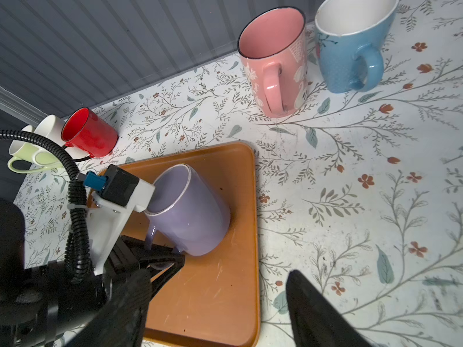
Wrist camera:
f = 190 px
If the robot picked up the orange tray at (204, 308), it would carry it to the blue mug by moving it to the right in the frame.
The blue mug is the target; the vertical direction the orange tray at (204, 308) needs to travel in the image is up.
